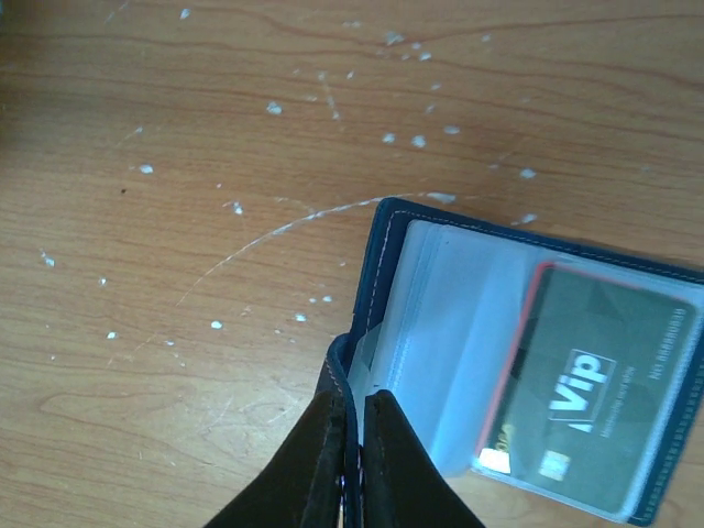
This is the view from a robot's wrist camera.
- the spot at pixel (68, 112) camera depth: 0.205 m.
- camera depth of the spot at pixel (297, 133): 0.186 m.
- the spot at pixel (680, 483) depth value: 0.172 m.
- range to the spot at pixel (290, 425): 0.200 m.
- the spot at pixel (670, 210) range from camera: 0.162 m.
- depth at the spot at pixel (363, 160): 0.182 m.
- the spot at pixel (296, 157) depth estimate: 0.187 m.
